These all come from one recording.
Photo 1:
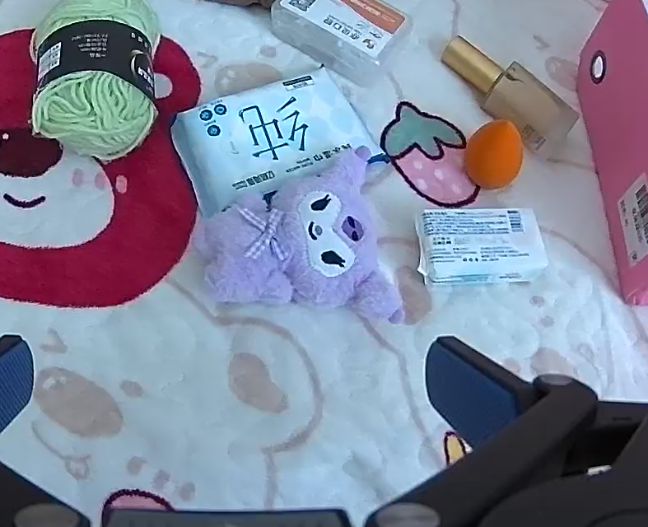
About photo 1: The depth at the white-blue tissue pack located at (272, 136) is 38.3 cm.
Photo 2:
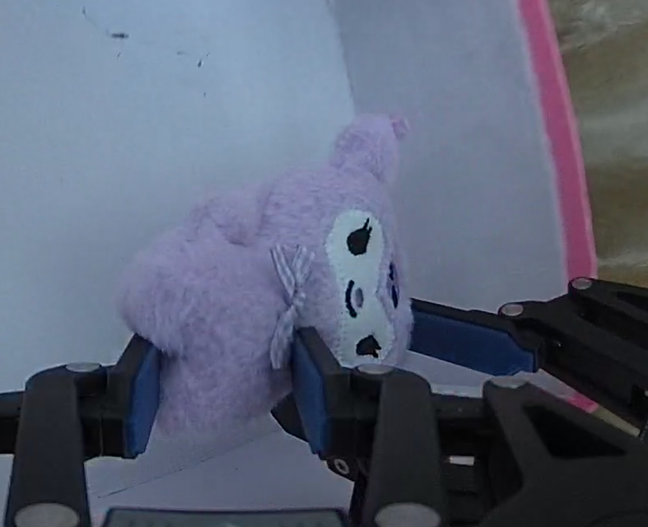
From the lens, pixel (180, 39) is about 23.1 cm away.
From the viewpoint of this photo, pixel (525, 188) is 22.6 cm away.
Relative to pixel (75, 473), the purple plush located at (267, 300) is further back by 7.5 cm.
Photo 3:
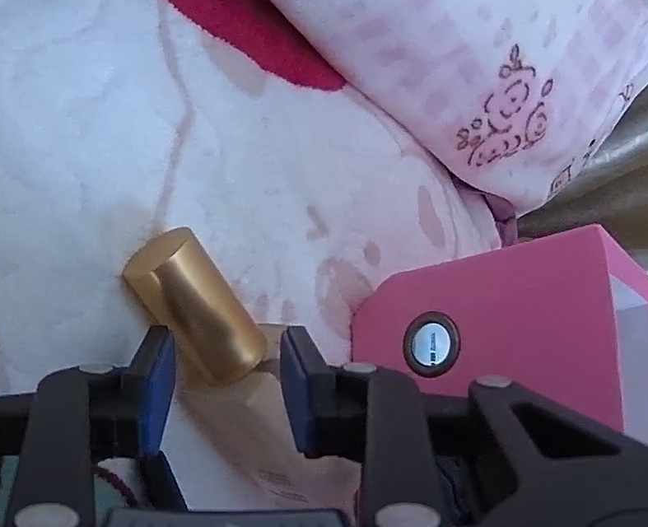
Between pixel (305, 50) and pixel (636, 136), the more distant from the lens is pixel (636, 136).
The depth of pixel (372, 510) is 6.8 cm.
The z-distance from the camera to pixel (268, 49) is 23.8 cm.
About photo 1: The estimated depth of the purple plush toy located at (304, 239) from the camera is 33.5 cm.
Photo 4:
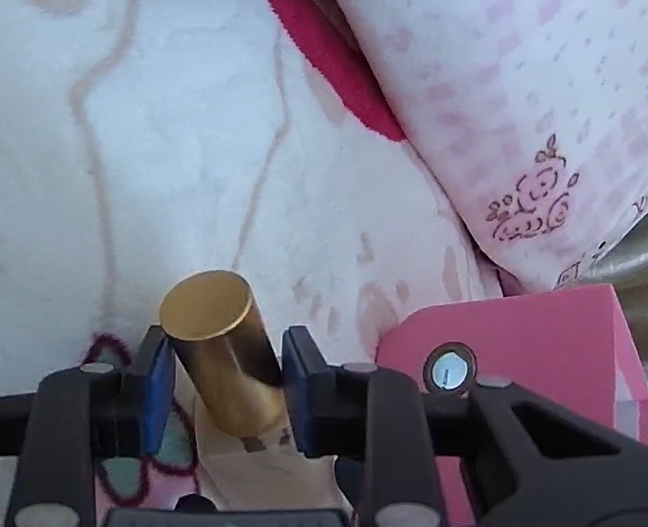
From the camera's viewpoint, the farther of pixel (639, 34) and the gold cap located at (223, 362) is pixel (639, 34).
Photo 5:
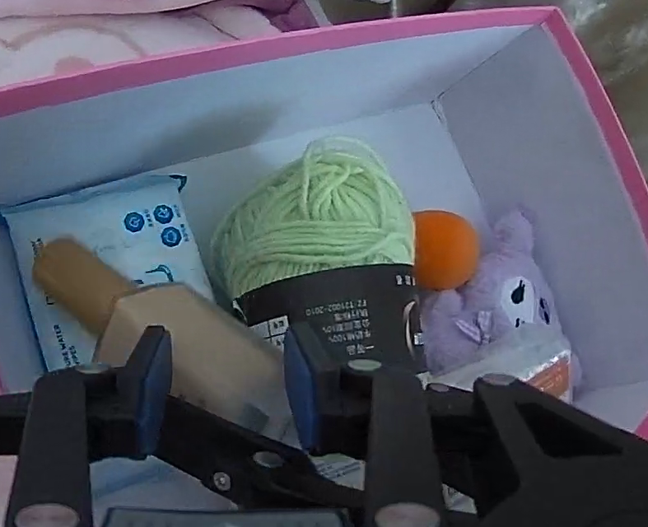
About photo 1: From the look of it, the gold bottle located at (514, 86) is 42.1 cm from the camera.
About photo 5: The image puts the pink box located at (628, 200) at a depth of 28.5 cm.
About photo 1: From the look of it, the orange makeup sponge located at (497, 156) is 38.5 cm from the camera.
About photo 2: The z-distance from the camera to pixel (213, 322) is 13.6 cm.
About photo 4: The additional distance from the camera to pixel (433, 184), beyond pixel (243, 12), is 13.8 cm.
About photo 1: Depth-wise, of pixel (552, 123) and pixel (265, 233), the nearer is pixel (265, 233).
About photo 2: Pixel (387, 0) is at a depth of 25.7 cm.
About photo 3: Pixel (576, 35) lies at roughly 33.3 cm from the camera.
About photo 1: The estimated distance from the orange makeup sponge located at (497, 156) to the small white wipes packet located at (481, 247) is 6.4 cm.
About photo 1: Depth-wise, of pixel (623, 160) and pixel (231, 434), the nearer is pixel (231, 434).
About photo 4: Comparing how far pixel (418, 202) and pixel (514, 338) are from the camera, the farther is pixel (418, 202).
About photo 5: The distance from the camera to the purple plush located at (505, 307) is 30.9 cm.
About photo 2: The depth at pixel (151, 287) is 13.5 cm.
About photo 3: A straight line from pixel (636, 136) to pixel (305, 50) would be 53.0 cm long.
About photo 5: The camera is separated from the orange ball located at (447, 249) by 30.4 cm.
